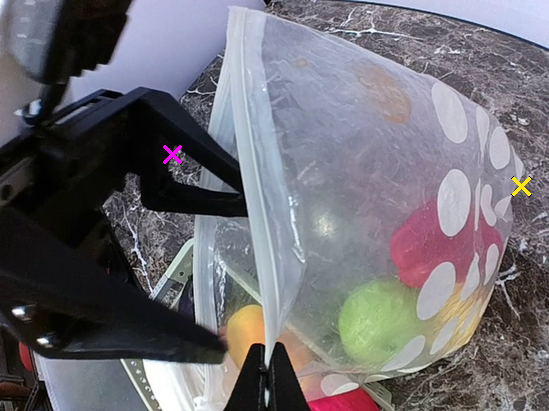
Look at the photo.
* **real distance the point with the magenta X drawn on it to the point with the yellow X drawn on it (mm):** 356
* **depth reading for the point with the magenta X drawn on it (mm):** 147
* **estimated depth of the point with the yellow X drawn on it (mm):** 249
